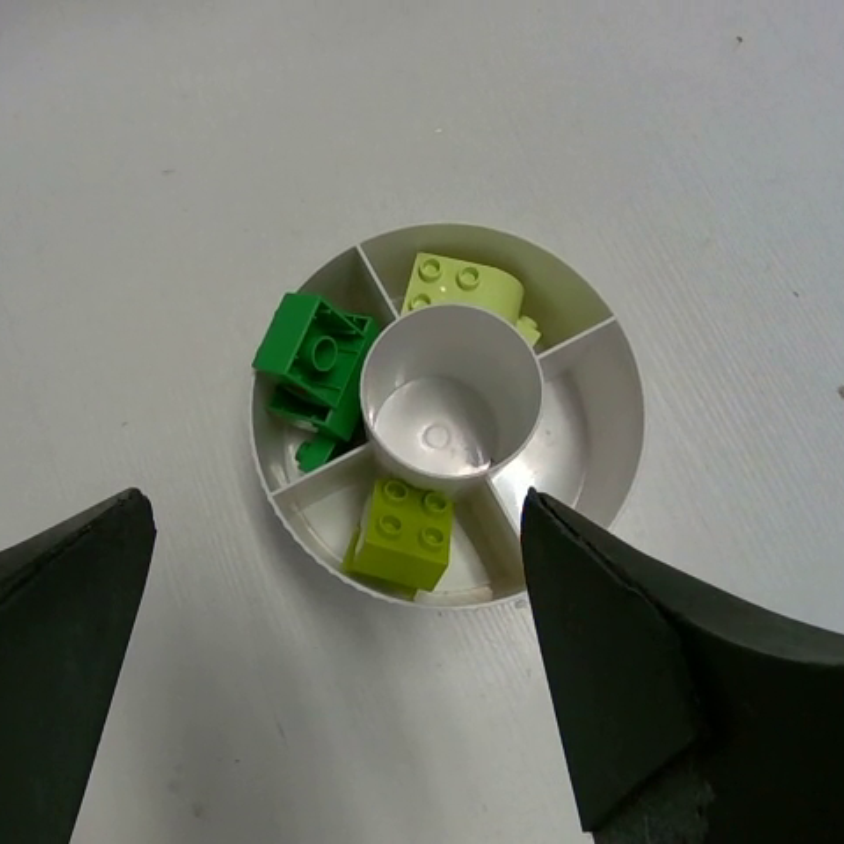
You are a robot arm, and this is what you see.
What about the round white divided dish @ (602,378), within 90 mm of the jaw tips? no
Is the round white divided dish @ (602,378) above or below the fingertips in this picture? above
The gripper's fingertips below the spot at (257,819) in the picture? no
